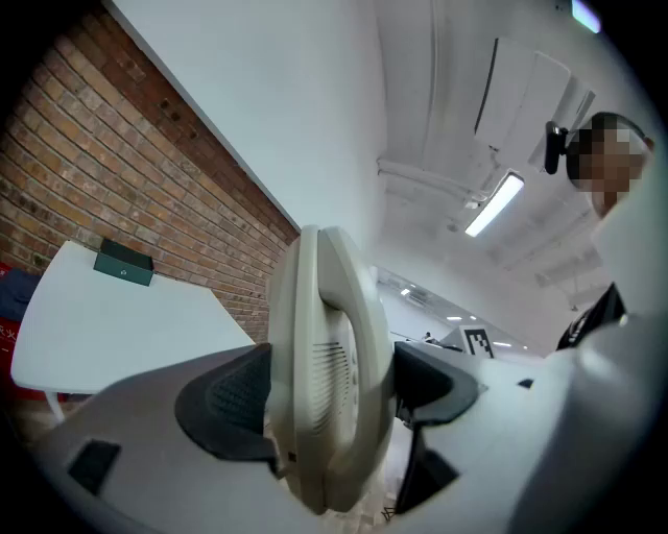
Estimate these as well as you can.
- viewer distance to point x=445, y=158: 147.0 cm.
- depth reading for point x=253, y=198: 85.1 cm.
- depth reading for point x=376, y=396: 5.5 cm.
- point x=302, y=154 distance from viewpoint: 82.1 cm.
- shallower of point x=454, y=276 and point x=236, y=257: Point x=236, y=257.
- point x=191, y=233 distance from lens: 62.6 cm.
